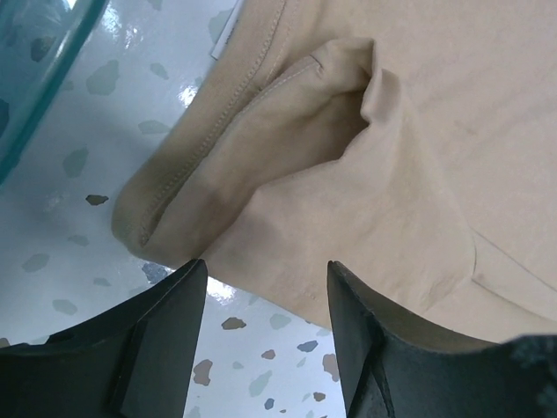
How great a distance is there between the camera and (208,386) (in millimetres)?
212

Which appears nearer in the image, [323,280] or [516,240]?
[323,280]

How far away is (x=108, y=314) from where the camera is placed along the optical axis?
8.8 centimetres

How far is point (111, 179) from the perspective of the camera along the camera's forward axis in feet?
0.515

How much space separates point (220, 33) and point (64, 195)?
10.1cm

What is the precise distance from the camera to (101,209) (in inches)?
6.26

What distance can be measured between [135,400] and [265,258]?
113mm

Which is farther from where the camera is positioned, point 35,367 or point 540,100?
point 540,100

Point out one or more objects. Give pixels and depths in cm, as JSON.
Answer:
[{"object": "tan hem", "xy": [289, 165], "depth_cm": 18.0}]

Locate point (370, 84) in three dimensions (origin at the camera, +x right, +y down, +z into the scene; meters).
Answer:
(0.043, -0.059, 0.162)

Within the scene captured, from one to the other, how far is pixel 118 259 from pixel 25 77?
0.086m

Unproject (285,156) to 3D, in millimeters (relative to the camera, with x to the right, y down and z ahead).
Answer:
(4, -27, 178)

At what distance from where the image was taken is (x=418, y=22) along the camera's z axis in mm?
197

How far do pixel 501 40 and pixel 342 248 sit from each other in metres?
0.176

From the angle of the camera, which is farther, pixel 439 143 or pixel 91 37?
pixel 439 143

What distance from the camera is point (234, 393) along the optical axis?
0.222 meters

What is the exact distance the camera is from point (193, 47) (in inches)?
6.10

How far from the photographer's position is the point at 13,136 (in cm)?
13.9
